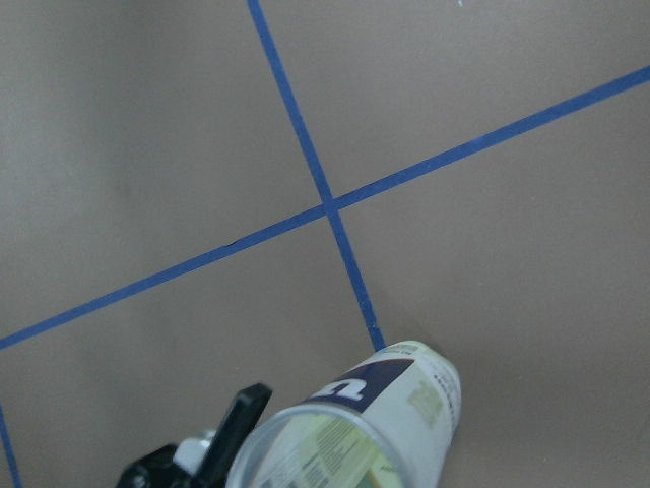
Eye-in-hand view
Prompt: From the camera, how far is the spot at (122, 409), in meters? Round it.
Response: Roughly 0.45 meters.

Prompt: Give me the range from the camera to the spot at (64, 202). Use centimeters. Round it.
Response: Roughly 46 centimeters.

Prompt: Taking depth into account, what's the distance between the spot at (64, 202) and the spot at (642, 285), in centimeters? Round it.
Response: Roughly 50 centimeters.

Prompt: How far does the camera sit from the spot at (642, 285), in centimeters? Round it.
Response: Roughly 33 centimeters.

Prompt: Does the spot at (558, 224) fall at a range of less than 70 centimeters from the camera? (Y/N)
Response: Y.

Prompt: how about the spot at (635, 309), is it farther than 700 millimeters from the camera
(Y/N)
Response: N.

